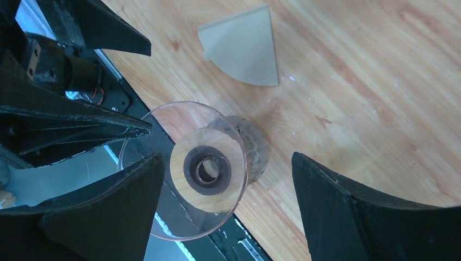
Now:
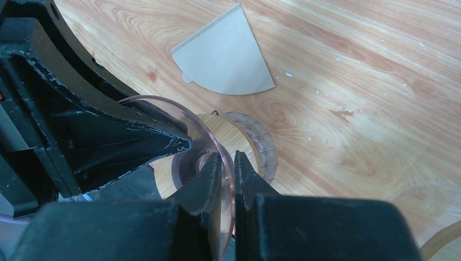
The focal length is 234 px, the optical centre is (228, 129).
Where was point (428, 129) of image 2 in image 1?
[379, 148]
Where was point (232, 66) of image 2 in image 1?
[248, 58]
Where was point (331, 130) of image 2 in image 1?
[311, 131]
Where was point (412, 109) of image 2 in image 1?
[374, 130]
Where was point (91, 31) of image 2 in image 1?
out of view
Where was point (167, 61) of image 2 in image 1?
[192, 36]
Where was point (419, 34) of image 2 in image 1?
[397, 76]
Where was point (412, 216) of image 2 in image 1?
hidden
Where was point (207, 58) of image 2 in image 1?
[228, 45]
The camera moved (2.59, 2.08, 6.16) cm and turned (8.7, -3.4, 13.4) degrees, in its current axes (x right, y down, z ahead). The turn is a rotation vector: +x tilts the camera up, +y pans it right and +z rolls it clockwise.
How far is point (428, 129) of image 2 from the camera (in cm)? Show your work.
In image 1: (379, 148)
Lens distortion: small
Without the rotation = (379, 148) rotated by (-8.7, 3.4, -13.4) degrees = (406, 146)
Disparity in x = 406 - 428 = -22 px
Pixels from centre = 406 - 228 = 178 px
Depth = (focal length * move right - pixels from centre * move ahead) / disparity = (234 * 2.59 - 178 * 6.16) / (-22) = (606.06 - 1096.48) / (-22) = -490.42 / (-22) = 22.3 cm
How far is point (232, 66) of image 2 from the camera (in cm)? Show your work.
In image 1: (248, 58)
Lens distortion: small
Without the rotation = (248, 58) rotated by (-8.7, 3.4, -13.4) degrees = (249, 91)
Disparity in y = 91 - 66 = 25 px
Pixels from centre = 91 - 129 = -38 px
Depth = (focal length * move down - pixels from centre * move ahead) / disparity = (234 * 2.08 - (-38) * 6.16) / 25 = (486.72 - (-234.08)) / 25 = 720.8 / 25 = 28.8 cm
